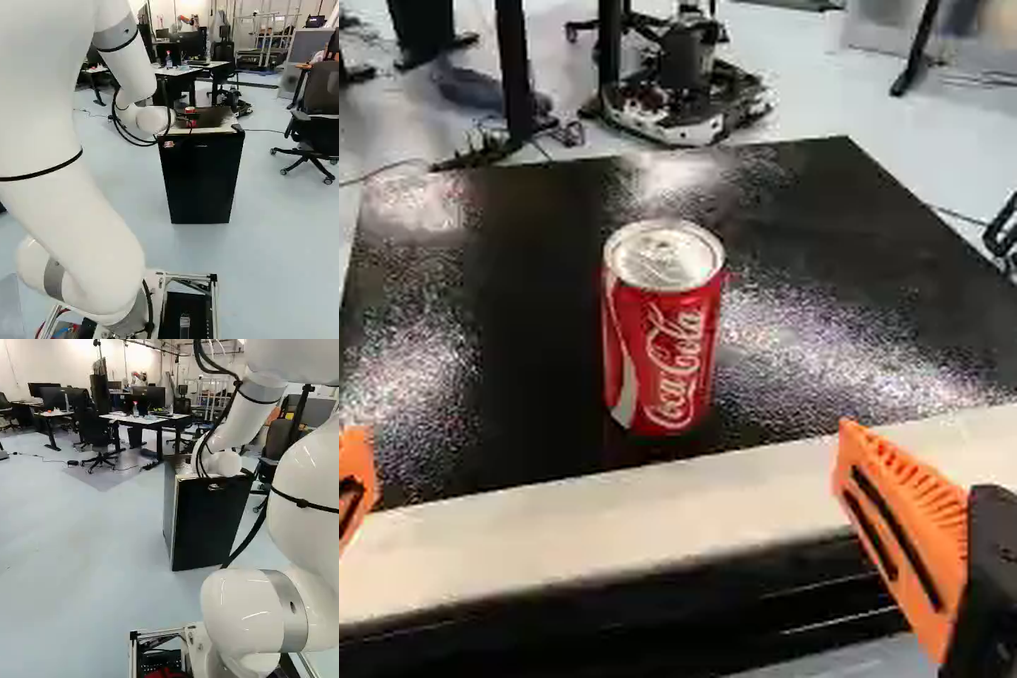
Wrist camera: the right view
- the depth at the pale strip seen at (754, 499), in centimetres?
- 28.6 cm
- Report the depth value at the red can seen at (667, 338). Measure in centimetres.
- 26.6 cm
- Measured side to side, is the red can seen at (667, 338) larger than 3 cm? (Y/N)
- Y
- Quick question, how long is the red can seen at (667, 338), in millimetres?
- 112 mm
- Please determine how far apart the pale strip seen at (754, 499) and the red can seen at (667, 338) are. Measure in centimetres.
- 9.2 cm
